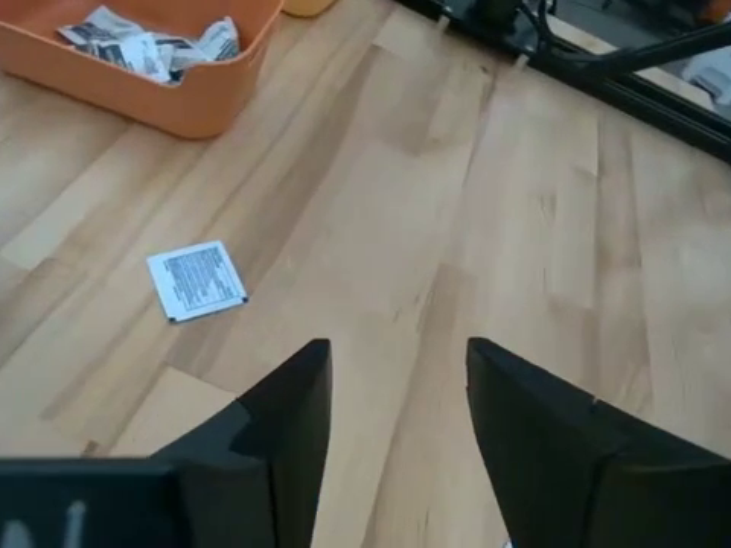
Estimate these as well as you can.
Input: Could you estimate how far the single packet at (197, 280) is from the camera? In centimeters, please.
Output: 31 cm
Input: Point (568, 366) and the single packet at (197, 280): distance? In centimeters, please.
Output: 27 cm
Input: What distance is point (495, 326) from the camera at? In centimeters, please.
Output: 36 cm
